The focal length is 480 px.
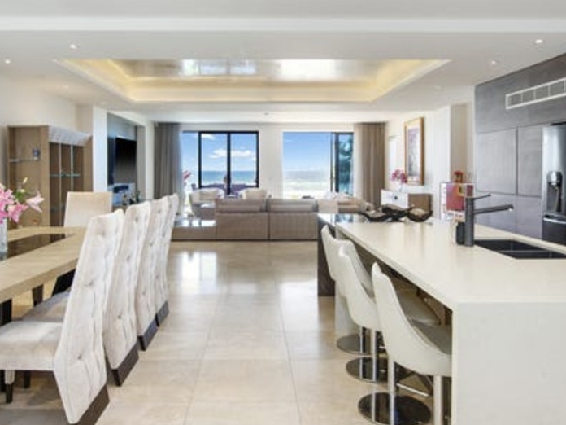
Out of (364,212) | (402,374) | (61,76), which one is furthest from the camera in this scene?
(61,76)

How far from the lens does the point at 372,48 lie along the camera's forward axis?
4.53 meters

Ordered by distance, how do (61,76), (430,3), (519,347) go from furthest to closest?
(61,76), (430,3), (519,347)

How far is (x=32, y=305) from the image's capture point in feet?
14.0

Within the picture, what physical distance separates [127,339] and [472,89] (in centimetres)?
587

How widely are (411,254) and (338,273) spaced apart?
54cm

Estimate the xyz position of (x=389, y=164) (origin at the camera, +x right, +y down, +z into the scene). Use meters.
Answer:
(2.64, -1.23, 12.08)

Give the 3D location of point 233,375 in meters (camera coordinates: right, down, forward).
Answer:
(-0.31, 1.00, 2.98)

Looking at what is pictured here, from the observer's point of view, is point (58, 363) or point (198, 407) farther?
point (198, 407)

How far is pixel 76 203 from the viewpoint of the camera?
15.2 feet

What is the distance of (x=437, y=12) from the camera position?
3813mm

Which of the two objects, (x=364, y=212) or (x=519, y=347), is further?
(x=364, y=212)

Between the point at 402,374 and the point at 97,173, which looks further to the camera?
the point at 97,173

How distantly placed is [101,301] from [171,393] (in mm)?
723

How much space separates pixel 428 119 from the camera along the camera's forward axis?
9636 mm

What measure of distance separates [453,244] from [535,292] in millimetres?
1079

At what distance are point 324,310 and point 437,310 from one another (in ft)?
3.62

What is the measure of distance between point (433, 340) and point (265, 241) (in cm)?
620

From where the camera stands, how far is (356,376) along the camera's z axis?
2.99 metres

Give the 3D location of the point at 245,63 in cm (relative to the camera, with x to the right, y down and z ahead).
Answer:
(-50, -196, 619)

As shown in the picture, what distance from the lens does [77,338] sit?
7.19ft

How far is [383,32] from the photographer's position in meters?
4.02

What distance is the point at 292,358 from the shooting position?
3263mm
